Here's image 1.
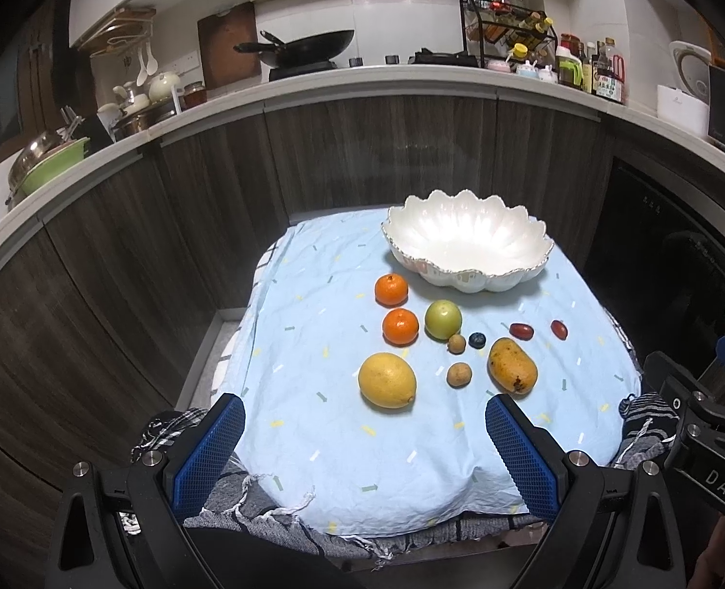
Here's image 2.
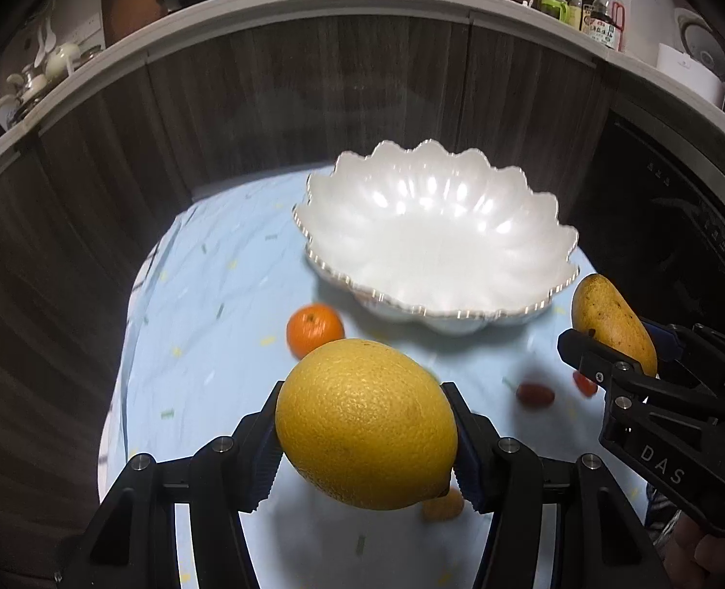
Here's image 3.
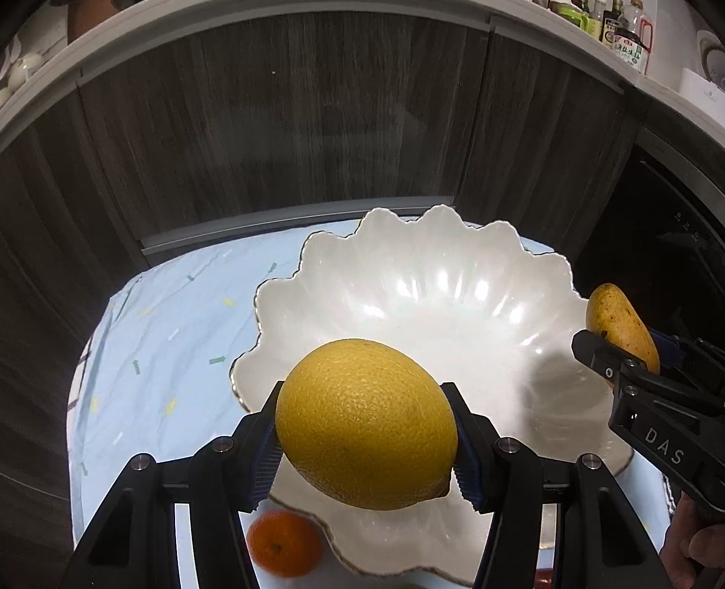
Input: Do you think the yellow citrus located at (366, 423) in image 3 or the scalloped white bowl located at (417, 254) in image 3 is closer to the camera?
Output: The yellow citrus.
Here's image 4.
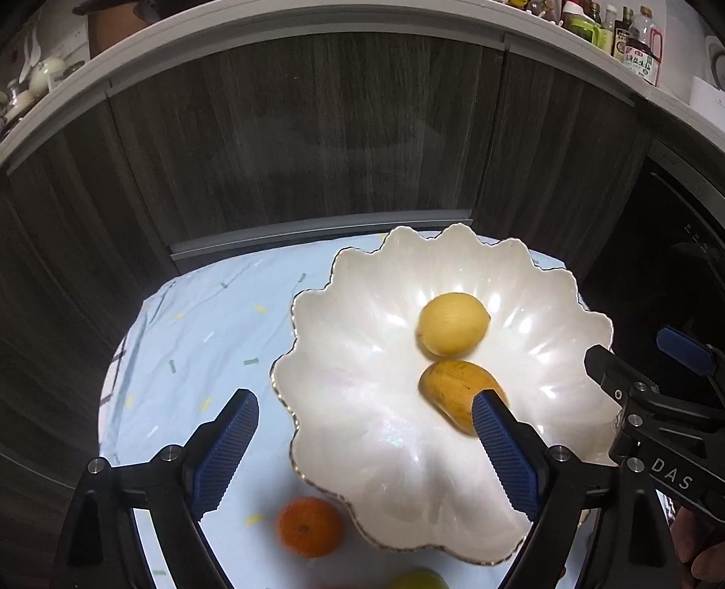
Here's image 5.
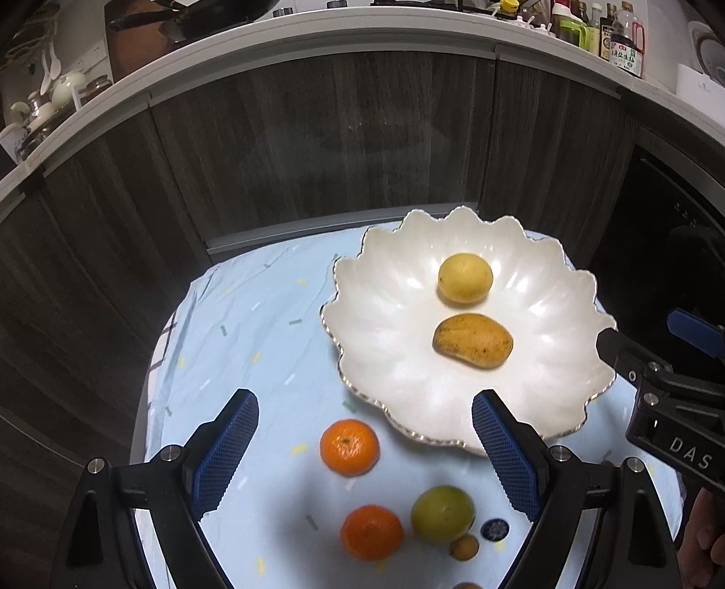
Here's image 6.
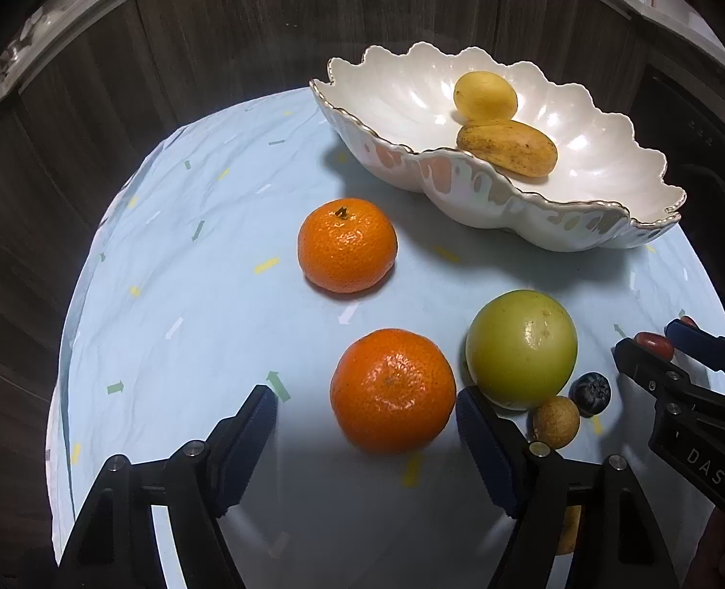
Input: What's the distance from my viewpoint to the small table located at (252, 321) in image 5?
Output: ~335 millimeters.
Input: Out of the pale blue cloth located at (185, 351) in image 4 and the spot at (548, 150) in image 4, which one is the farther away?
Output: The spot at (548, 150) in image 4.
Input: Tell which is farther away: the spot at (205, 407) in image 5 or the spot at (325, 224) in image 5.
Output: The spot at (325, 224) in image 5.
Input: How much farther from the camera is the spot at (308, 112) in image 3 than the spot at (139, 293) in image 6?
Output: 200 millimeters.
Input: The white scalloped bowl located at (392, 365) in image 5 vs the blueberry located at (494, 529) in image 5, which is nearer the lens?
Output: The blueberry.
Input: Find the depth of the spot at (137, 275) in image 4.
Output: ~503 millimeters.
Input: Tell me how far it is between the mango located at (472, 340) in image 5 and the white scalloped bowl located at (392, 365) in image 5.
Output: ~79 millimeters.
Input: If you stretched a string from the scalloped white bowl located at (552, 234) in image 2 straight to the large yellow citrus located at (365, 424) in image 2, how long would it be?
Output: ~306 millimeters.
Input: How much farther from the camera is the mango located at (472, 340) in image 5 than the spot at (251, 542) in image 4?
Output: 102 millimeters.
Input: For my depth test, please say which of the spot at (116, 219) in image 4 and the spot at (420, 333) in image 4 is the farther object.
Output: The spot at (116, 219) in image 4.
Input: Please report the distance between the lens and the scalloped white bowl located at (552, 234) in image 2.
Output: ~271 millimeters.
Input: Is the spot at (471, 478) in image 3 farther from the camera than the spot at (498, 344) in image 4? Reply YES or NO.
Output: NO.
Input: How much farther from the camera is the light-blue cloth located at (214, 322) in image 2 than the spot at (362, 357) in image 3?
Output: 185 millimeters.
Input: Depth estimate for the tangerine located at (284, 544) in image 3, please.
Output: ~118 millimeters.
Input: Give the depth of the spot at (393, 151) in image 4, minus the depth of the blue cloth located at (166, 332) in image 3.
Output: 180 millimeters.
